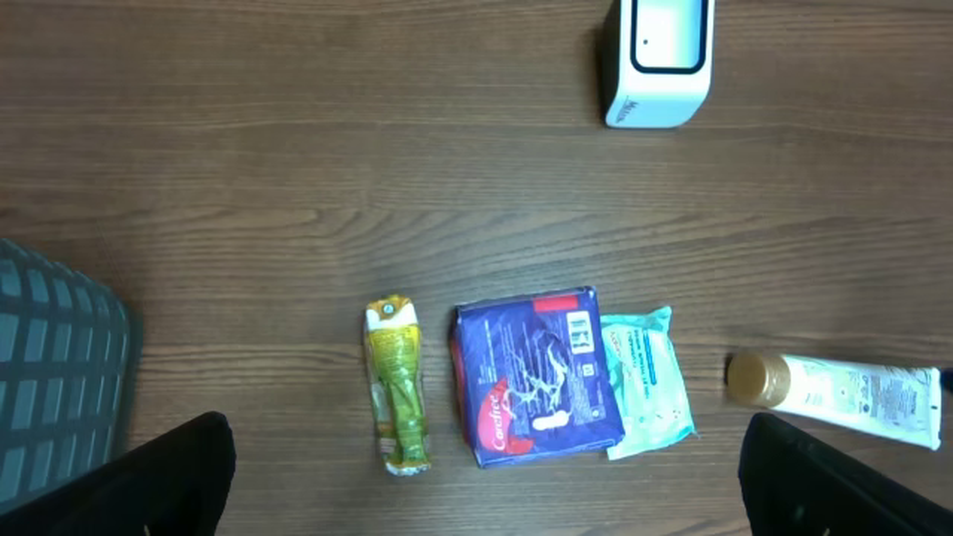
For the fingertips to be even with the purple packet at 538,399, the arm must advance 22.2 cm.
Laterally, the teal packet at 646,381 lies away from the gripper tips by 14.4 cm to the right.
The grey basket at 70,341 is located 34.4 cm from the end effector's fingertips.
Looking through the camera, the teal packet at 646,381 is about 41.5 cm away.
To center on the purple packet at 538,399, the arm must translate right.
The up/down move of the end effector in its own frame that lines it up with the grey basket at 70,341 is 10.8 cm down.
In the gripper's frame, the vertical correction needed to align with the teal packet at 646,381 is 19.7 cm down.
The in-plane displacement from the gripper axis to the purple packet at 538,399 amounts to 4.6 cm to the right and 18.4 cm down.
